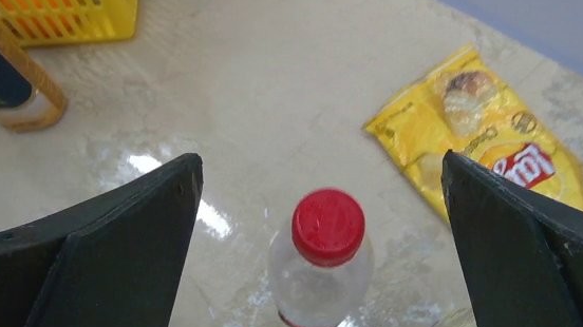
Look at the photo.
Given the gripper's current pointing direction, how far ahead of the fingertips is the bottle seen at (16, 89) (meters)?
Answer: About 0.181 m
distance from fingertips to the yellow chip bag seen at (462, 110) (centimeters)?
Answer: About 35.0 cm
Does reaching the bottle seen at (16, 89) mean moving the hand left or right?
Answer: Left
